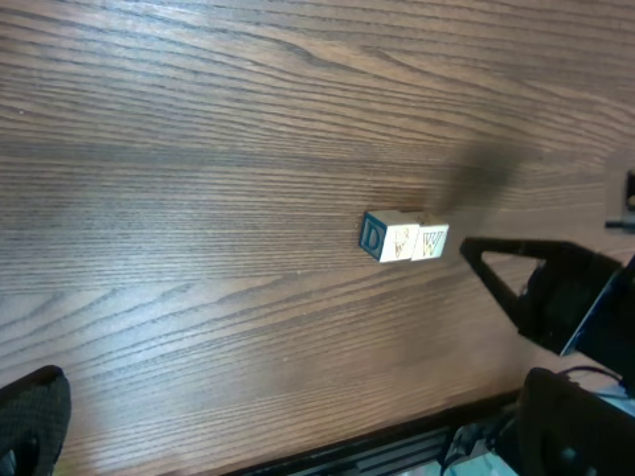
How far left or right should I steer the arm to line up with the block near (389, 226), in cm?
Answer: 7.3 centimeters to the right
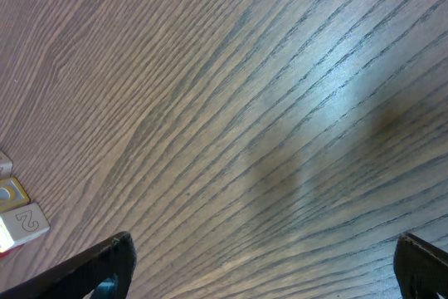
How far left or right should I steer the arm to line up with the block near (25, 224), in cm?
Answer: 22.4 centimeters to the left
